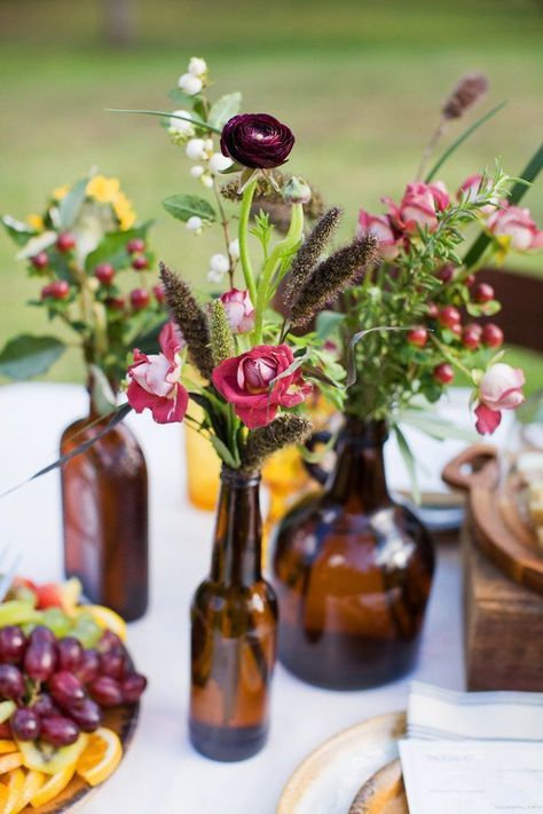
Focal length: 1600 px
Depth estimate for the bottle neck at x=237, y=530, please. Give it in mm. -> 1141 millimetres.
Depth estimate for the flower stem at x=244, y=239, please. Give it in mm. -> 1033 millimetres.
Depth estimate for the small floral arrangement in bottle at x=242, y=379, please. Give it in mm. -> 990 millimetres.
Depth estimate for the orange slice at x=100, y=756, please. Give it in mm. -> 1159 millimetres.
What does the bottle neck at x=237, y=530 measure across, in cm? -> 3 centimetres.
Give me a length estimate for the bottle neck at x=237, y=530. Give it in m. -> 0.08 metres.
